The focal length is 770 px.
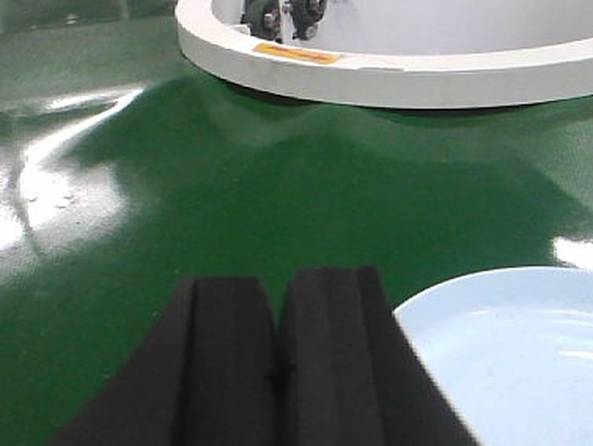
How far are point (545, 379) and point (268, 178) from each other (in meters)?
0.24

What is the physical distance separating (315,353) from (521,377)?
0.895ft

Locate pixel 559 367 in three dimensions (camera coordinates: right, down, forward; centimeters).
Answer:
(11.3, 6.1, 35.1)

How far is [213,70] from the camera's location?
0.70 meters

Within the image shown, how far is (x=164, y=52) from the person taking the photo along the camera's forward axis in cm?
81.1

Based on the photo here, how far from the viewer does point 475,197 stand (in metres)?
0.49

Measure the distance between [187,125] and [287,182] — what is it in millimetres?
139

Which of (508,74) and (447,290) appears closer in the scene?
(447,290)

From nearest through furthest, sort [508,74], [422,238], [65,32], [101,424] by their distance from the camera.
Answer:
[101,424], [422,238], [508,74], [65,32]

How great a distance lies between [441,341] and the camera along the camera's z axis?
366 millimetres

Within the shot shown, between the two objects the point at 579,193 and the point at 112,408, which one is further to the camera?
the point at 579,193

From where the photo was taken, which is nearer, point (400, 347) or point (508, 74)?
point (400, 347)

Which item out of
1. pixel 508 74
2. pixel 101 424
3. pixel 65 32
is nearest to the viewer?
pixel 101 424

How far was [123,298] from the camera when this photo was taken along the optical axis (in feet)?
1.38

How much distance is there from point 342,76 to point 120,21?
0.43m

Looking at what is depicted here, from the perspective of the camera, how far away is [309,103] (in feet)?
2.12

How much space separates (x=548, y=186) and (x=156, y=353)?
435 millimetres

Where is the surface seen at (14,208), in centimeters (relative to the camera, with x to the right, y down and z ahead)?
(-18.8, -0.9, 51.9)

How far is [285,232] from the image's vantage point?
470 mm

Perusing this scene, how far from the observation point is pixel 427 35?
113.8 centimetres

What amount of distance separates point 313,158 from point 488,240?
6.10 inches

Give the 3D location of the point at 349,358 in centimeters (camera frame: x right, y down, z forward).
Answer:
(0.6, 1.6, 9.6)

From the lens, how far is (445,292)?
37.8 centimetres
